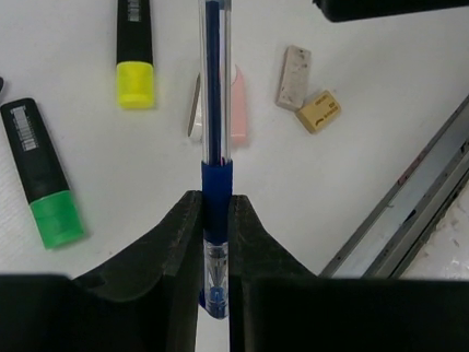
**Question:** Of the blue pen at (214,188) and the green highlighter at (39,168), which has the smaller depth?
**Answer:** The blue pen.

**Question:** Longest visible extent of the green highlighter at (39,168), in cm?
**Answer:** ~10 cm.

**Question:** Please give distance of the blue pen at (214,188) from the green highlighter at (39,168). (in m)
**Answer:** ~0.19 m.

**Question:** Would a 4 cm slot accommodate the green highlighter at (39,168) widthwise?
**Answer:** Yes.

